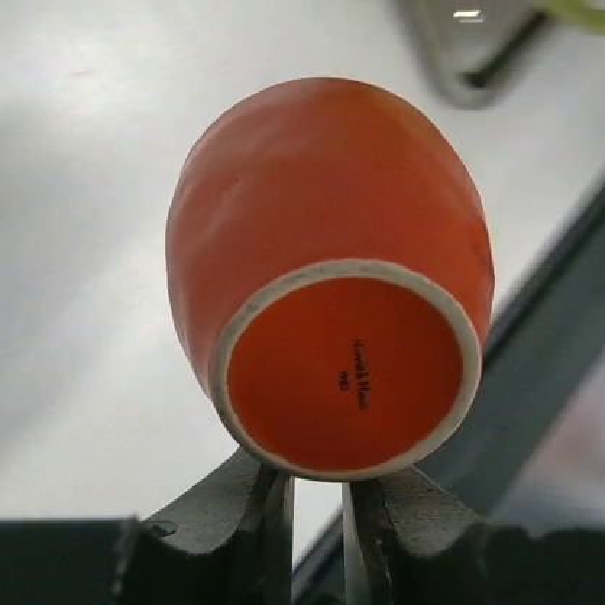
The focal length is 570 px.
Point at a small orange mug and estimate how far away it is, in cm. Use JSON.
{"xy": [329, 254], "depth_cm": 7.2}
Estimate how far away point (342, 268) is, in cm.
7.2
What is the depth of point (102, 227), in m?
0.23
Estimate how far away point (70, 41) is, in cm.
20.9
